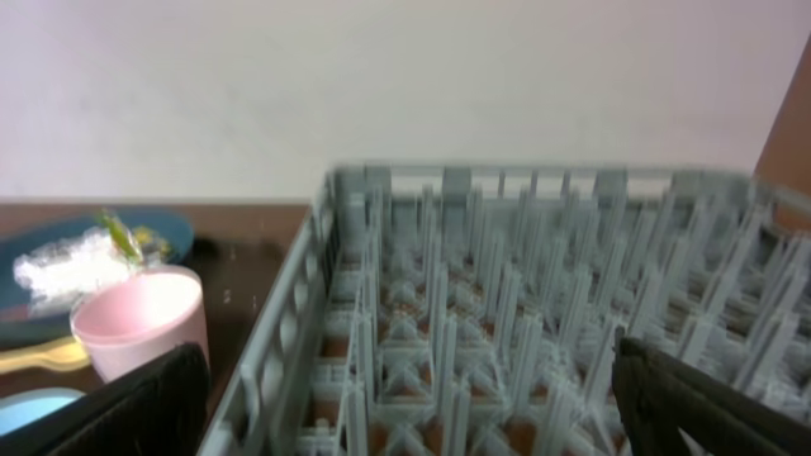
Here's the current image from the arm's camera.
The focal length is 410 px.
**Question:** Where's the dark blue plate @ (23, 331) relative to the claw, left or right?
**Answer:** Left.

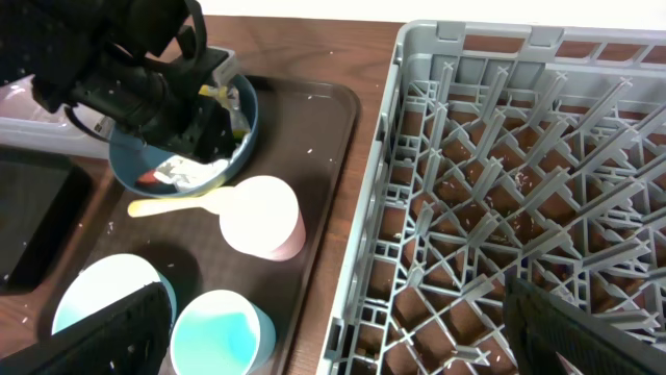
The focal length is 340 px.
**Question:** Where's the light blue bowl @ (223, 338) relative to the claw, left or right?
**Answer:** Left.

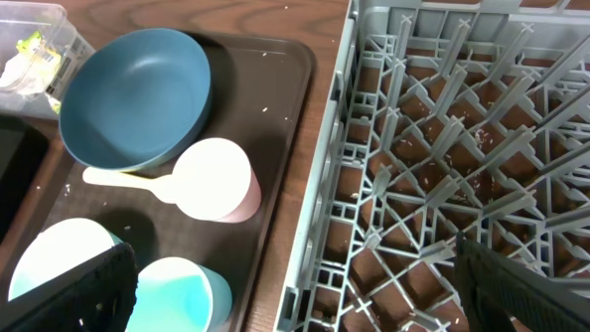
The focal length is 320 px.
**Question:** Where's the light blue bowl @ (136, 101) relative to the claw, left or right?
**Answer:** Left.

